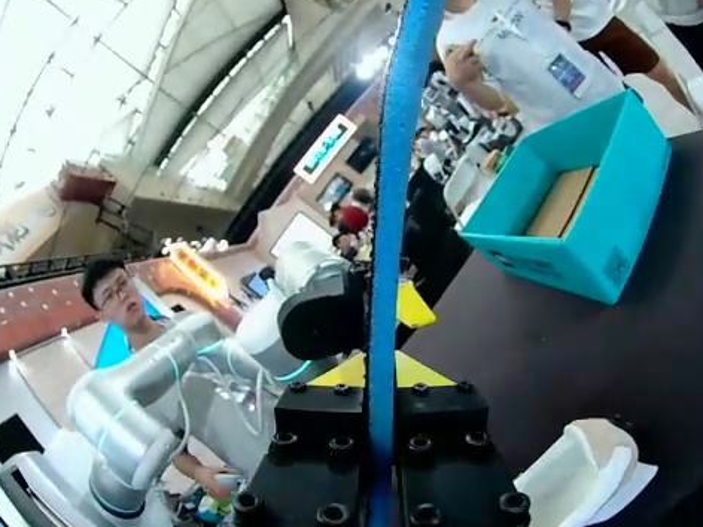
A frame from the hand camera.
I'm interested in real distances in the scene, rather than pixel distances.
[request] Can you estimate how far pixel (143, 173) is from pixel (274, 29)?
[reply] 4.14 m
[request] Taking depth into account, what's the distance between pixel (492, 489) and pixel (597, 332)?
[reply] 0.40 m
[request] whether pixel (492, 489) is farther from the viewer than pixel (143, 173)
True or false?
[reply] false
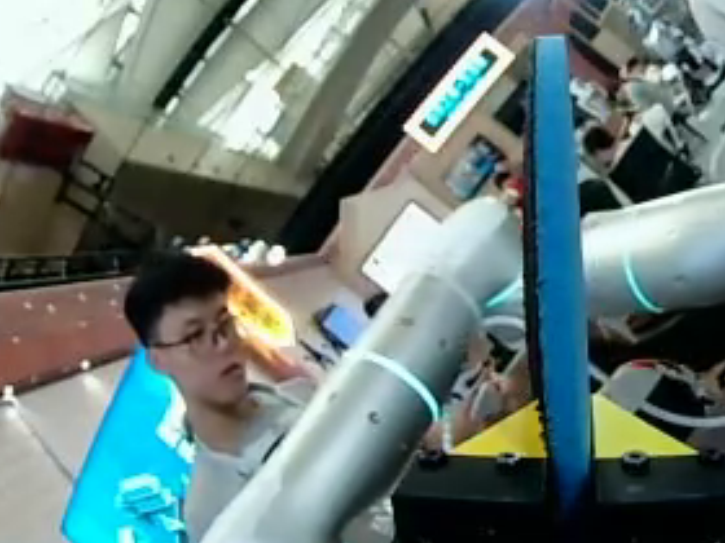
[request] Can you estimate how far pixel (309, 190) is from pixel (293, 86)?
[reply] 1.68 m
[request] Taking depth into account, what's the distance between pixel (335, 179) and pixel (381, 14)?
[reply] 2.48 m
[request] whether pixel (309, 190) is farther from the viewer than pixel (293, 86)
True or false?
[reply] true
